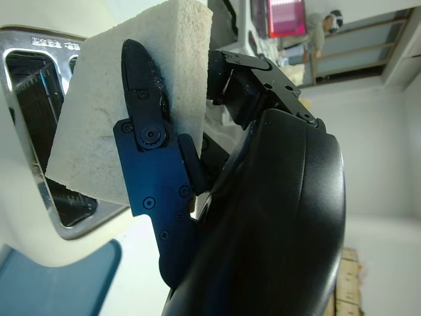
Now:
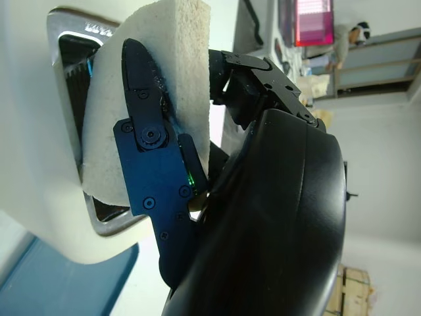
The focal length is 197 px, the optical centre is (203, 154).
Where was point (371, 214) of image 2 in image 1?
[355, 195]
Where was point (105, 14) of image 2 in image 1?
[52, 27]
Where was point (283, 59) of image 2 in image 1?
[258, 51]
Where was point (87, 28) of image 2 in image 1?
[34, 42]
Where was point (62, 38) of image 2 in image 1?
[10, 55]
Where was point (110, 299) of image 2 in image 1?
[97, 301]
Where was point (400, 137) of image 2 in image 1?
[378, 120]
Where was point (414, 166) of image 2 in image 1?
[392, 146]
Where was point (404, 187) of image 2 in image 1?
[384, 166]
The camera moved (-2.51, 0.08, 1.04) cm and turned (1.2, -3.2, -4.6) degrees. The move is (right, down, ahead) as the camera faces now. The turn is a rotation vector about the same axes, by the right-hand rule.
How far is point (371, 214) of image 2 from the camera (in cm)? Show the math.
In image 1: (355, 195)
Lens distortion: small
Corrected for the turn = (355, 195) rotated by (-1.2, 3.2, 4.6) degrees = (370, 214)
Disparity in x = 370 - 371 = -1 px, too small to triangulate
Depth: about 301.3 cm
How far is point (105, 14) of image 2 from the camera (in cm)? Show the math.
In image 1: (52, 27)
Lens distortion: small
Corrected for the turn = (52, 27) rotated by (-1.2, 3.2, 4.6) degrees = (80, 27)
Disparity in x = 80 - 105 = -25 px
Pixels from centre = 80 - 203 = -123 px
Depth = (focal length * move right - pixels from centre * move ahead) / disparity = (197 * (-2.51) - (-123) * 1.04) / (-25) = (-494.47 - (-127.92)) / (-25) = -366.55 / (-25) = 14.7 cm
